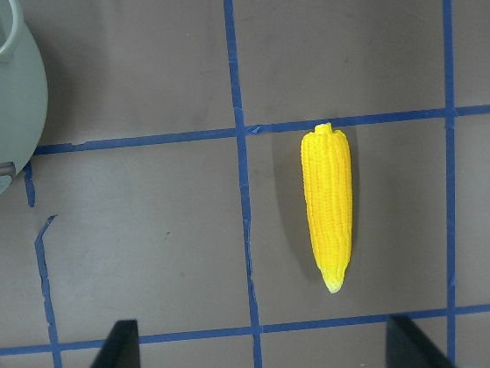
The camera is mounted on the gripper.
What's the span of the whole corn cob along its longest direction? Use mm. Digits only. 187
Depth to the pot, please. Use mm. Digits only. 368
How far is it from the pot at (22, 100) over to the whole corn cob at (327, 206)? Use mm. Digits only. 312
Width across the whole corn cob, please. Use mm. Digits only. 49
